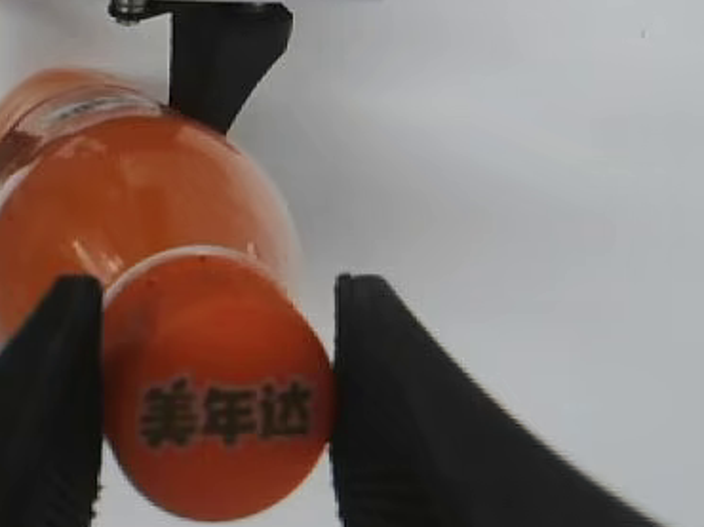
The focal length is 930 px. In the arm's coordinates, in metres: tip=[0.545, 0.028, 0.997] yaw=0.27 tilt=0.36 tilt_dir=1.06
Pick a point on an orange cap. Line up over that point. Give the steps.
Orange cap: pixel (217, 408)
Going straight down, the gripper lands at: (222, 350)
Offset right in the image ≈ -0.004 m
Offset up in the image ≈ -0.002 m
Image right, in the arm's axes = (cos(yaw), sin(yaw)) = (cos(0.27), sin(0.27)) = (0.964, 0.267)
Image up, in the arm's axes = (-sin(yaw), cos(yaw)) = (-0.267, 0.964)
Move = offset right * image right + offset up * image up = -0.004 * (0.964, 0.267) + (-0.002) * (-0.267, 0.964) = (-0.003, -0.003) m
Target = tip + move = (0.545, 0.028) + (-0.003, -0.003) = (0.542, 0.025) m
Length of the move = sqrt((-0.003)^2 + (-0.003)^2) = 0.004 m
Lined up to begin with (within 0.02 m)? 0.004 < 0.02, so yes
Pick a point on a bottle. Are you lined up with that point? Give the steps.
Bottle: pixel (117, 200)
Going straight down, the gripper lands at: (222, 350)
Offset right in the image ≈ -0.007 m
Offset up in the image ≈ 0.012 m
Image right, in the arm's axes = (cos(yaw), sin(yaw)) = (cos(0.27), sin(0.27)) = (0.964, 0.267)
Image up, in the arm's axes = (-sin(yaw), cos(yaw)) = (-0.267, 0.964)
Move = offset right * image right + offset up * image up = -0.007 * (0.964, 0.267) + 0.012 * (-0.267, 0.964) = (-0.010, 0.010) m
Target = tip + move = (0.545, 0.028) + (-0.010, 0.010) = (0.535, 0.038) m
Length of the move = sqrt((-0.010)^2 + 0.010^2) = 0.014 m
Lined up (within 0.02 m)? 0.014 < 0.02, so yes
